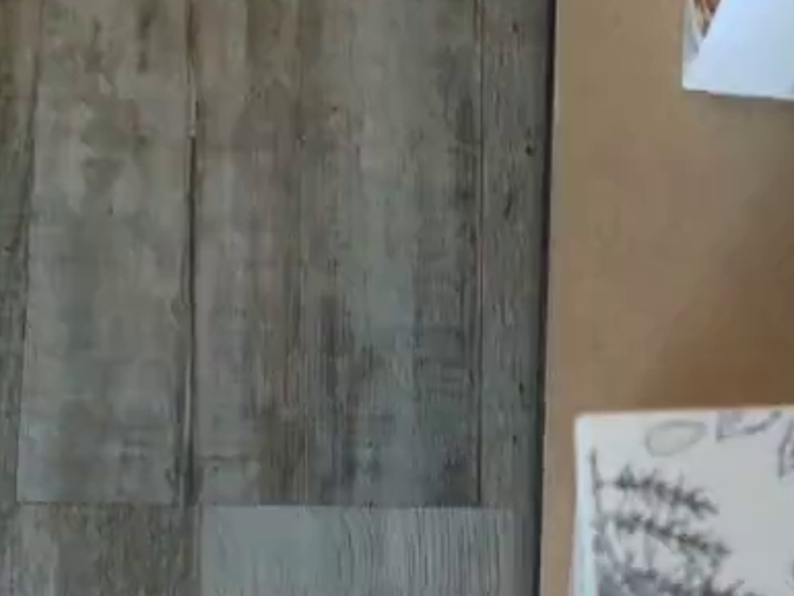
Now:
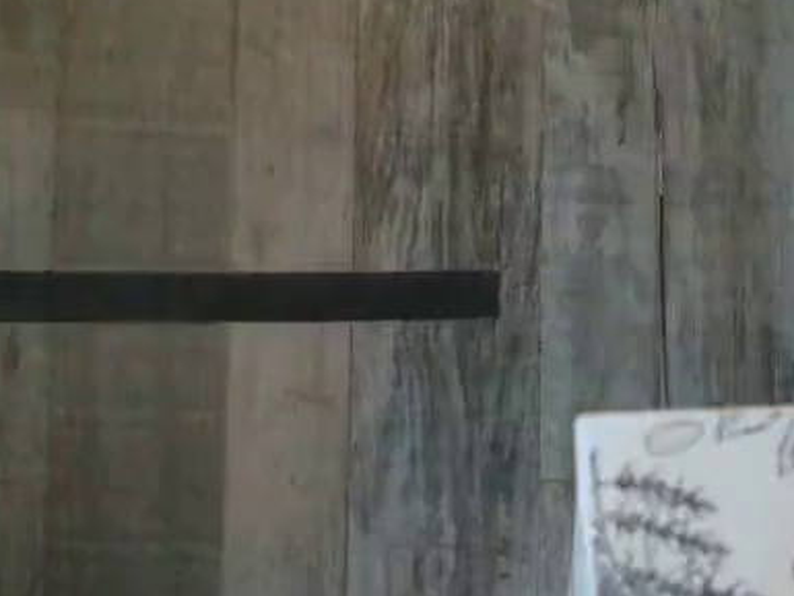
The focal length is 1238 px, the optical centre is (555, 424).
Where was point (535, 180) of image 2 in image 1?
[27, 116]
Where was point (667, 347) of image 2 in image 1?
[195, 329]
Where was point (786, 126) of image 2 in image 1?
[358, 50]
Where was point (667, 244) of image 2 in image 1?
[199, 197]
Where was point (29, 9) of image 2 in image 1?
out of view
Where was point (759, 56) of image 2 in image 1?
out of view
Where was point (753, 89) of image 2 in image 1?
[316, 3]
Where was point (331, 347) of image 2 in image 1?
out of view
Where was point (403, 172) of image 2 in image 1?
out of view
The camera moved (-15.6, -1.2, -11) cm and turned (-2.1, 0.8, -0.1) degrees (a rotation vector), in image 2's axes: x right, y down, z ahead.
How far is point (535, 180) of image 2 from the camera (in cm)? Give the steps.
In image 1: (27, 116)
Lens distortion: small
Without the rotation = (27, 116) rotated by (2.1, -0.8, 0.1) degrees = (2, 64)
Parallax in x = 2 − 535 = -533 px
Pixels from centre = 2 − 555 = -553 px
Depth = (focal length × move right − pixels from centre × move ahead) ÷ parallax = (1238 × (-15.6) − (-553) × (-11)) ÷ (-533) = (-19312.8 − 6083) ÷ (-533) = -25395.8 ÷ (-533) = 47.6 cm
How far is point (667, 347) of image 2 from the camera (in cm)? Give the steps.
In image 1: (195, 329)
Lens distortion: small
Without the rotation = (195, 329) rotated by (2.1, -0.8, 0.1) degrees = (175, 282)
Parallax in x = 175 − 667 = -492 px
Pixels from centre = 175 − 555 = -380 px
Depth = (focal length × move right − pixels from centre × move ahead) ÷ parallax = (1238 × (-15.6) − (-380) × (-11)) ÷ (-492) = (-19312.8 − 4180) ÷ (-492) = -23492.8 ÷ (-492) = 47.7 cm
